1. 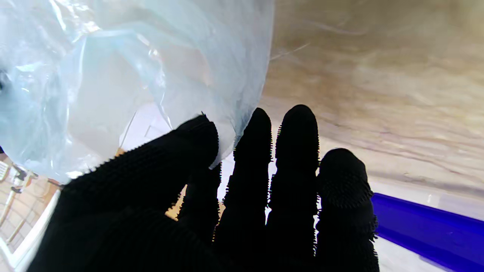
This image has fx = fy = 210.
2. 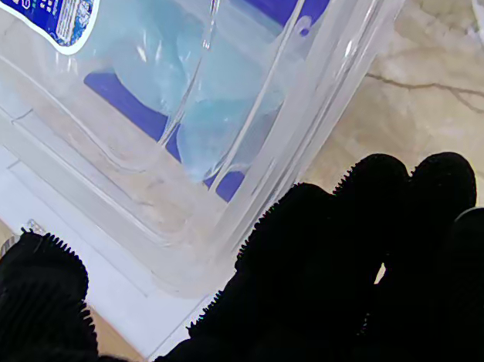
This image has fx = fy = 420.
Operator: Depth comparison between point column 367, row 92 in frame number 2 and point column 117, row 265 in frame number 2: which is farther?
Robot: Of point column 367, row 92 in frame number 2 and point column 117, row 265 in frame number 2, the more distant from the viewpoint is point column 117, row 265 in frame number 2.
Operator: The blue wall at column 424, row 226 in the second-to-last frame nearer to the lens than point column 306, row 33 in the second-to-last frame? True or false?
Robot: false
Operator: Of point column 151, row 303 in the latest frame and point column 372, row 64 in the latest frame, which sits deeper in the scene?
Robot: Checking point column 151, row 303 in the latest frame against point column 372, row 64 in the latest frame, the farther from the camera turns out to be point column 151, row 303 in the latest frame.
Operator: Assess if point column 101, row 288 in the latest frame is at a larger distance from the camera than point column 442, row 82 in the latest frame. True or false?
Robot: true
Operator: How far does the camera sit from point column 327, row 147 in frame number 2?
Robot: Seen from the camera, point column 327, row 147 in frame number 2 lies at a depth of 270 mm.
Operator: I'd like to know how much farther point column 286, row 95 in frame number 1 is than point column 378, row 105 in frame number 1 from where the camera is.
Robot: Along the depth axis, point column 286, row 95 in frame number 1 lies beyond point column 378, row 105 in frame number 1 by 33 mm.
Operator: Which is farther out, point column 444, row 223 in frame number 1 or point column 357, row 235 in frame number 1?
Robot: As for point column 444, row 223 in frame number 1 and point column 357, row 235 in frame number 1, the farther away is point column 444, row 223 in frame number 1.
